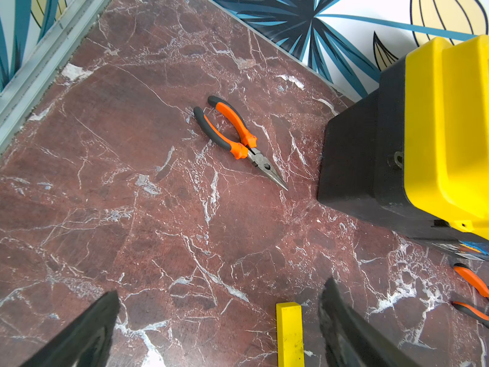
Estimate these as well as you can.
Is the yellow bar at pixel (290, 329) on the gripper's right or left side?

Right

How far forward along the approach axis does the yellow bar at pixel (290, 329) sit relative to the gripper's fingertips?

Roughly 9.0 cm

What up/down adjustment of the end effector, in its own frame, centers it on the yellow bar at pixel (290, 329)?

18.3 cm down

